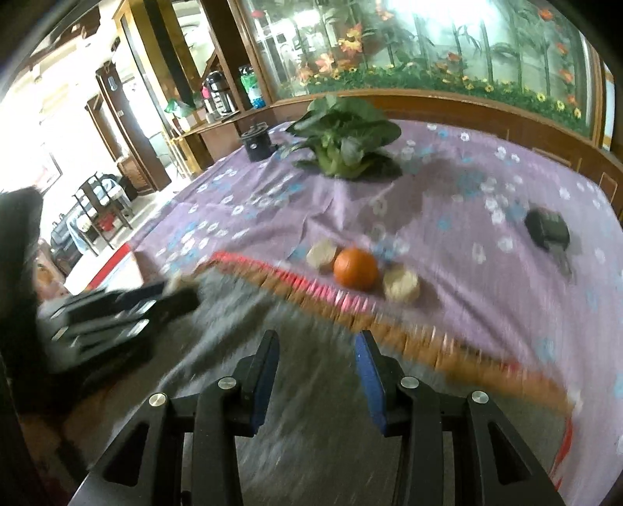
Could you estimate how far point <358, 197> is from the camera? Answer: 24.7 centimeters.
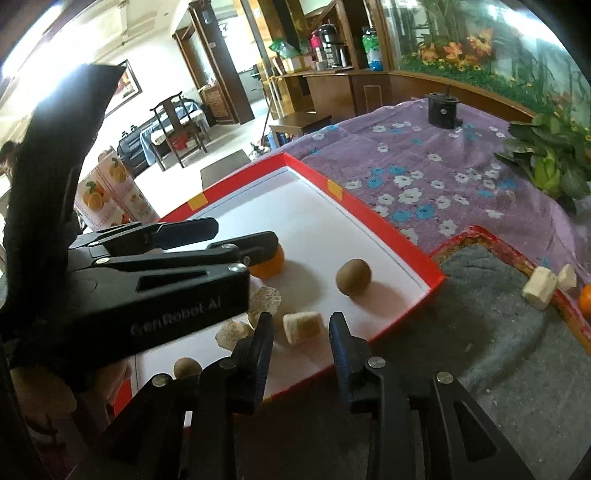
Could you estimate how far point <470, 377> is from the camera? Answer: 10.1 centimeters.
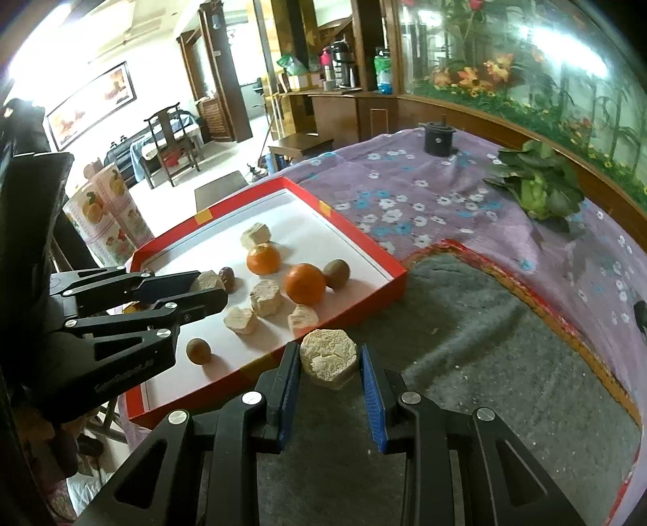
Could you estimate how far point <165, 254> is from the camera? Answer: 30.3 centimeters.
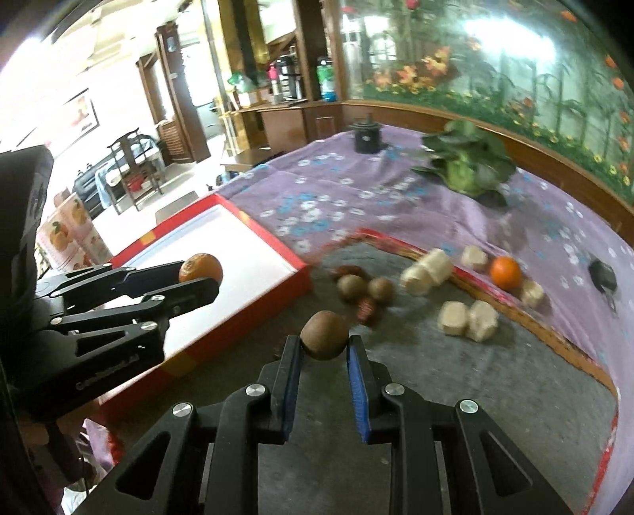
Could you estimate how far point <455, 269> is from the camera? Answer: 21.4 centimeters.
